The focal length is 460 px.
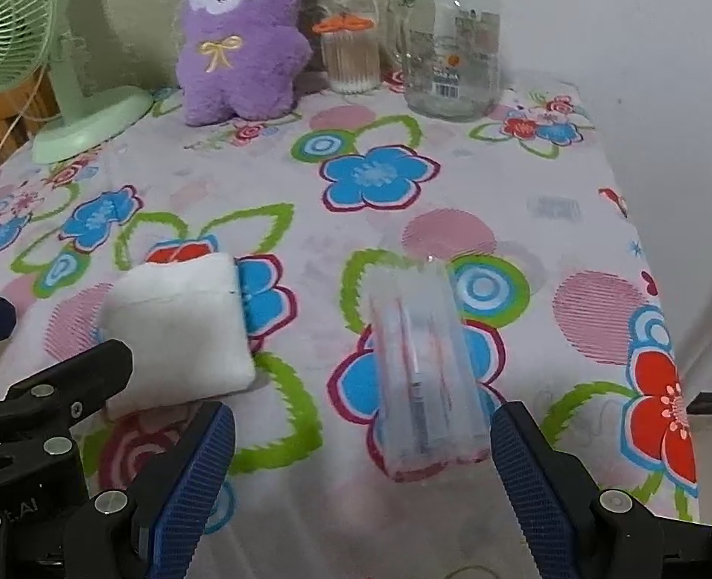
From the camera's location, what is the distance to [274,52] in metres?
0.377

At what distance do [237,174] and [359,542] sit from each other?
0.278m

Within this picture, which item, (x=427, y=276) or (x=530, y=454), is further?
(x=427, y=276)

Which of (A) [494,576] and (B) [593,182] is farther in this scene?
(B) [593,182]

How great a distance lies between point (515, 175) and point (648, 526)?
0.277 metres

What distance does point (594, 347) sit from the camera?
7.76 inches

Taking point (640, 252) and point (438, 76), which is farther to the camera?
point (438, 76)

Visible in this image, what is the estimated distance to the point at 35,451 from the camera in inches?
3.21

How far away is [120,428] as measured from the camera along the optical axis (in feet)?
0.623

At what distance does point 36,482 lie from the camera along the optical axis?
0.076 metres

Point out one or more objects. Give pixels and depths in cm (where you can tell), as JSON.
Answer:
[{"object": "clear plastic packet", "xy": [425, 369]}, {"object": "folded white cloth pouch", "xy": [179, 332], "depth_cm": 20.3}, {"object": "purple plush toy", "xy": [241, 27], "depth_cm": 36.4}]

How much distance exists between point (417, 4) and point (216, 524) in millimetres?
370

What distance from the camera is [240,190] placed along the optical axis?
32.2cm

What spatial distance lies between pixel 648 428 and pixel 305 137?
32.7 cm

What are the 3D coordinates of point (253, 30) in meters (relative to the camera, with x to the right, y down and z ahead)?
(-0.095, -0.238, 0.366)

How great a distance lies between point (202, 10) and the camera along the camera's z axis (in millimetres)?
368

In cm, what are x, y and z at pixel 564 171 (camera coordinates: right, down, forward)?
(15.1, -8.6, 30.2)

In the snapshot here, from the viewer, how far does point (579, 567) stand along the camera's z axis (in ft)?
0.200
